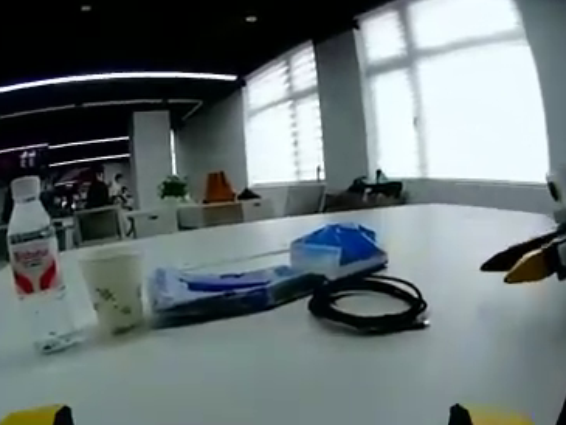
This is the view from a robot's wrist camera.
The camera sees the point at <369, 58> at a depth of 121.4in.
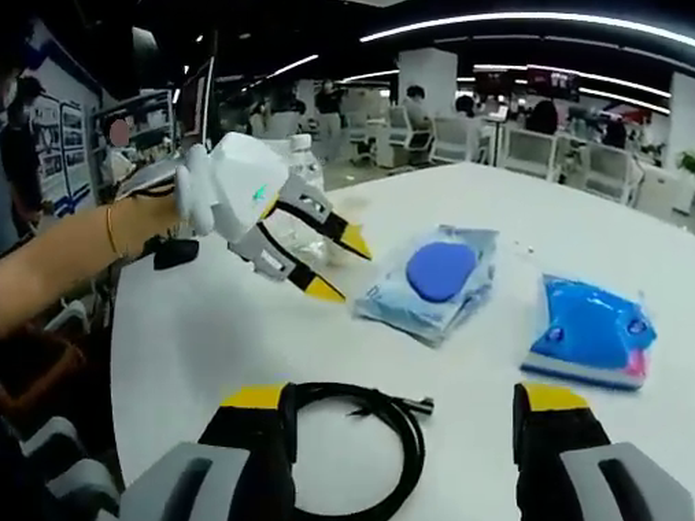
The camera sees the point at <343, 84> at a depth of 176.6in.
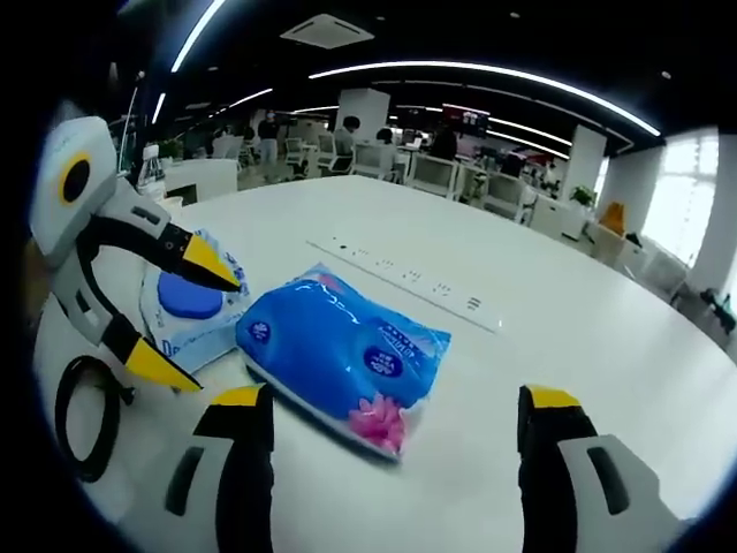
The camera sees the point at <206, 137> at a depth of 123.6in.
